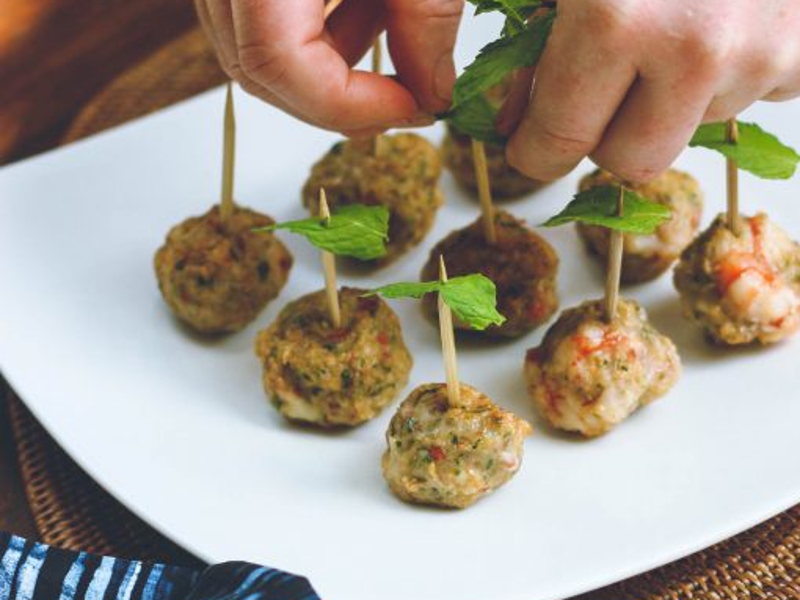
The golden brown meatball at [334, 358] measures 36 millimeters across.
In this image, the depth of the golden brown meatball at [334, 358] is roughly 564 millimeters.
